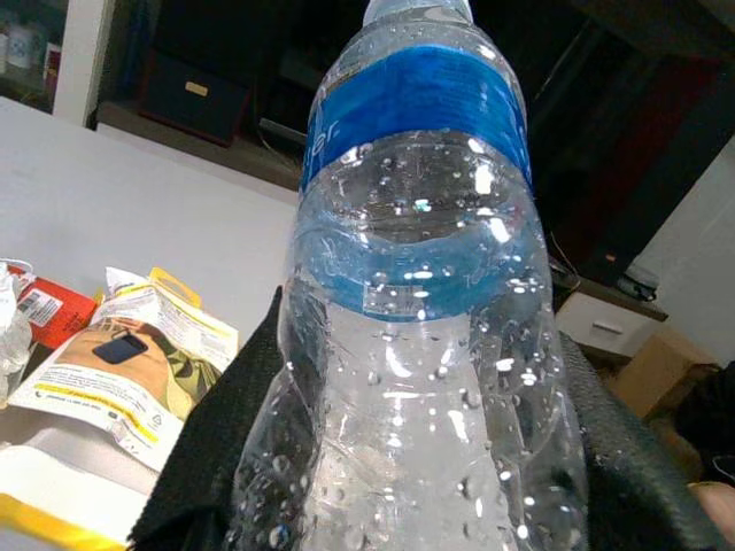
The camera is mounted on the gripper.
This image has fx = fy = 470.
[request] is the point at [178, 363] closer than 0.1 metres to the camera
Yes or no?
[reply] No.
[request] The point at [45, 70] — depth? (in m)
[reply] I'd estimate 1.065 metres.
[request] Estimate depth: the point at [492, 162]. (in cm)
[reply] It's roughly 7.4 centimetres from the lens.
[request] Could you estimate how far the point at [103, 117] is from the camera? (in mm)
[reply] Close to 1086 millimetres.
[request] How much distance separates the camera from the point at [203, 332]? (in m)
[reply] The depth is 0.320 metres.
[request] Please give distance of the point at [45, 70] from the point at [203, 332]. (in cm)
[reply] Estimated: 109.8 centimetres.
